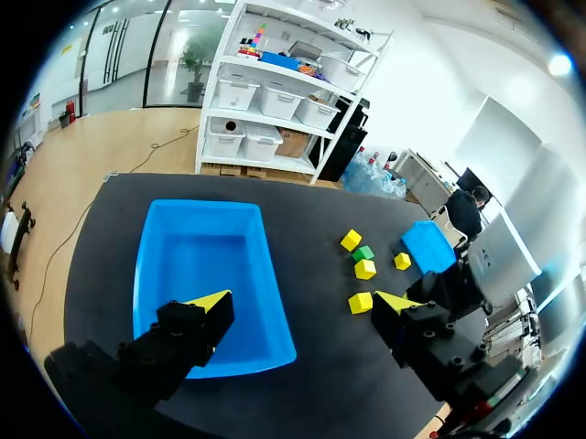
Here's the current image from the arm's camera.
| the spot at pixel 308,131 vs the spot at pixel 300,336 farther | The spot at pixel 308,131 |
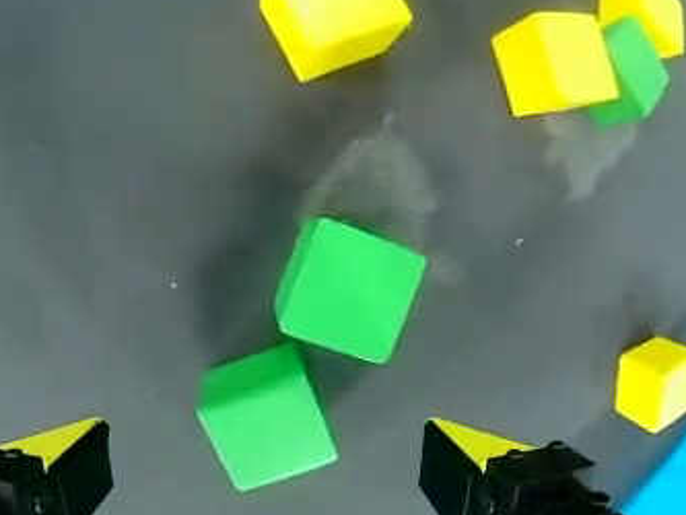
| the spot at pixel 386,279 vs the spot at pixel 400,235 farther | The spot at pixel 400,235 |
